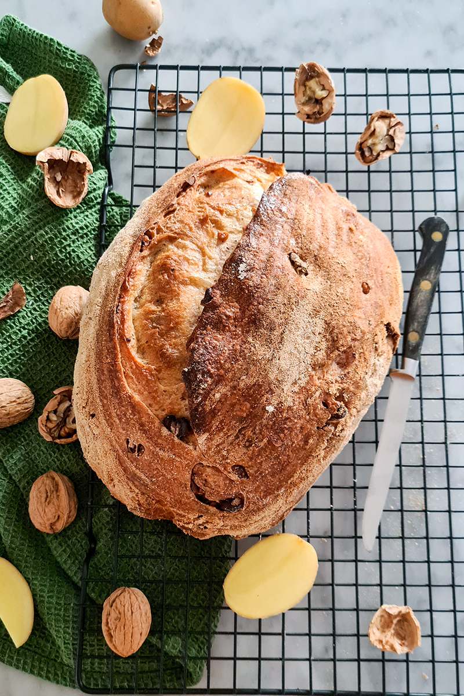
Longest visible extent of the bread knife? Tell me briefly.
The overall length of the bread knife works out to 21.6 cm.
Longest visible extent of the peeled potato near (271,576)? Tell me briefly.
The overall length of the peeled potato near (271,576) works out to 6.3 cm.
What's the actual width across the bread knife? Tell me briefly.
The bread knife is approximately 1.6 cm in width.
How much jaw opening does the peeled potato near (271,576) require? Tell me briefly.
To grasp the peeled potato near (271,576), the gripper must open about 4.5 cm.
